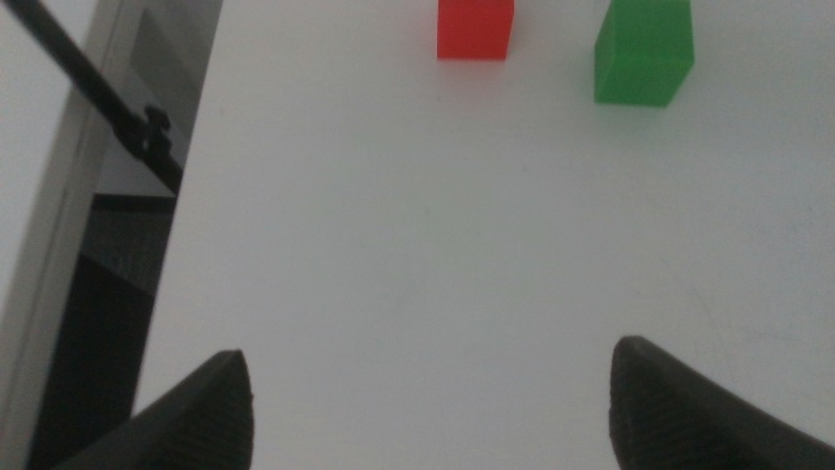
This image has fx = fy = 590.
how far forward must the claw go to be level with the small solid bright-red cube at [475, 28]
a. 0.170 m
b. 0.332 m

b

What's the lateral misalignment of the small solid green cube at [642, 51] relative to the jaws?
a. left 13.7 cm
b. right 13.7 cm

b

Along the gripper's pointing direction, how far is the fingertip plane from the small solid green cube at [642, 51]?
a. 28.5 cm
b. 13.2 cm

a

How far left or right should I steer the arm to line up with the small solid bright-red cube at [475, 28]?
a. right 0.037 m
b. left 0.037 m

a

